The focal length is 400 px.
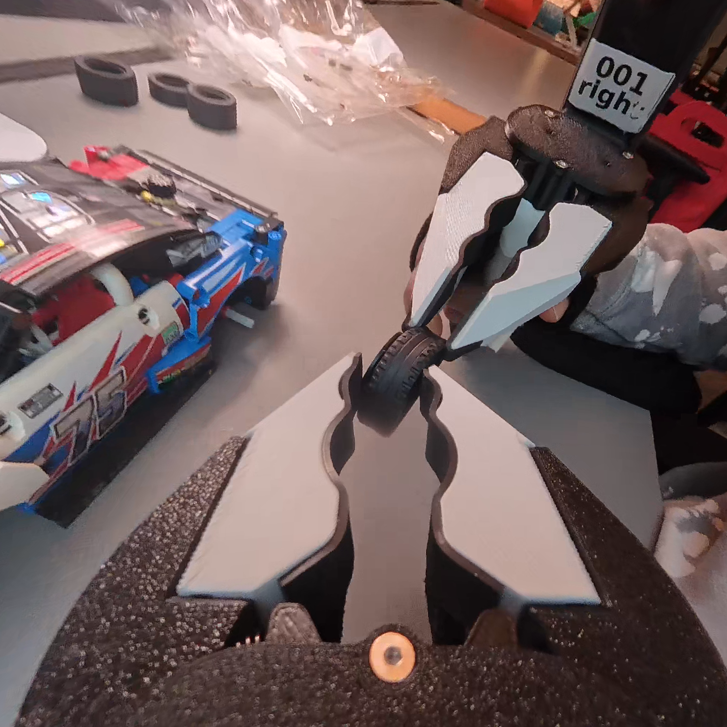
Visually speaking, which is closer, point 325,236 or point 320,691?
point 320,691

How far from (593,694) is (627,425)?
11.47 inches

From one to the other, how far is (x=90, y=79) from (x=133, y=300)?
314mm

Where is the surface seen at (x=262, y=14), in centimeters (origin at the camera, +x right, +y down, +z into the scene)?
(-11.2, -40.0, 51.6)

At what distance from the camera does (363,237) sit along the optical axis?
0.36 meters

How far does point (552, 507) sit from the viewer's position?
2.87 inches

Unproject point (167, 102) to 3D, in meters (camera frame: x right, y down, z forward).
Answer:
(-0.182, -0.243, 0.419)

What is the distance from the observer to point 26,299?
0.15 meters

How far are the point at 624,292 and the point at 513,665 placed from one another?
1.028 feet

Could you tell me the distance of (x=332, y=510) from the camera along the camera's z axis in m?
0.07

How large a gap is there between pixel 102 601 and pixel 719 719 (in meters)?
0.09

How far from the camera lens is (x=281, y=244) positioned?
243 millimetres

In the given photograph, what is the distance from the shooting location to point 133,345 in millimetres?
173

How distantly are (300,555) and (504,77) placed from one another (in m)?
1.07

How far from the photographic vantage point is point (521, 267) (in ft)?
0.49

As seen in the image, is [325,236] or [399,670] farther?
[325,236]

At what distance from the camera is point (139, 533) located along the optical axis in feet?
0.24

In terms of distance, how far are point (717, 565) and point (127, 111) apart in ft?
1.79

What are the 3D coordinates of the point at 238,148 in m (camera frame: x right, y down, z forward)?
(-0.113, -0.195, 0.400)

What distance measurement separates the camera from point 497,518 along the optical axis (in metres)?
0.07
